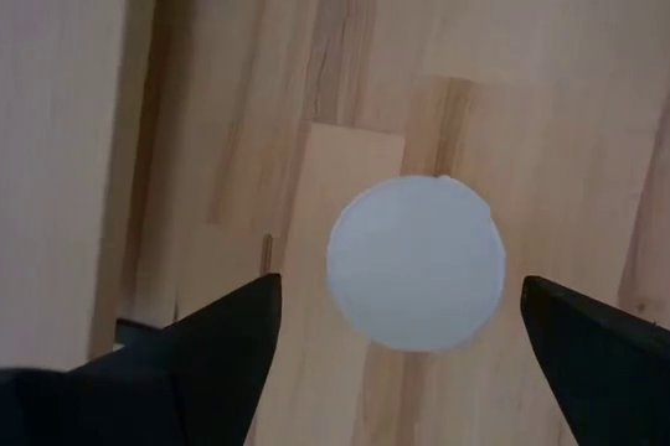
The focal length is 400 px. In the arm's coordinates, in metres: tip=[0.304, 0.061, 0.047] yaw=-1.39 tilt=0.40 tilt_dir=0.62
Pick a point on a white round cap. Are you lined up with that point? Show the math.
White round cap: pixel (417, 262)
Spot straight below the gripper: (410, 296)
Error right in the picture ≈ 0.003 m
Error up in the picture ≈ 0.011 m
Picture right, in the arm's axes = (cos(yaw), sin(yaw)) = (cos(-1.39), sin(-1.39)) = (0.180, -0.984)
Picture up, in the arm's axes = (-sin(yaw), cos(yaw)) = (0.984, 0.180)
Move = error right × picture right + error up × picture up = 0.003 × (0.180, -0.984) + 0.011 × (0.984, 0.180) = (0.011, -0.001) m
New position = tip + move = (0.304, 0.061) + (0.011, -0.001) = (0.315, 0.060) m
Distance to move = √(0.011² + (-0.001)²) = 0.011 m
Lined up (within 0.02 m)? 0.011 < 0.02, so yes
